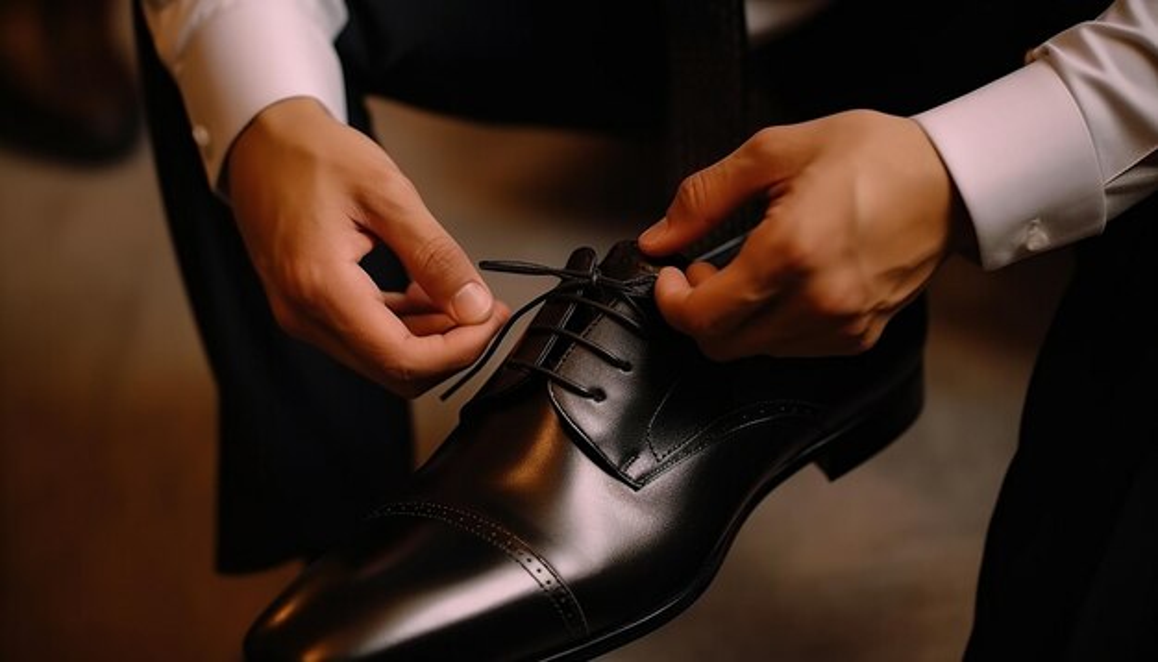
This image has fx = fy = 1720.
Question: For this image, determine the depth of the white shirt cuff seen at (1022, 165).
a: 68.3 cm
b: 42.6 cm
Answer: a

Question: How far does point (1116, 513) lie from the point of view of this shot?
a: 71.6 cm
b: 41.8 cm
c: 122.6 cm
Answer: a

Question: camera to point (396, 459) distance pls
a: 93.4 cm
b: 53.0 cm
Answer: a

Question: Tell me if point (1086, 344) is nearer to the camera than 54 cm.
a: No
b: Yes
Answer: a

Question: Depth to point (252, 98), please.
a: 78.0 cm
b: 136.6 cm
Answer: a

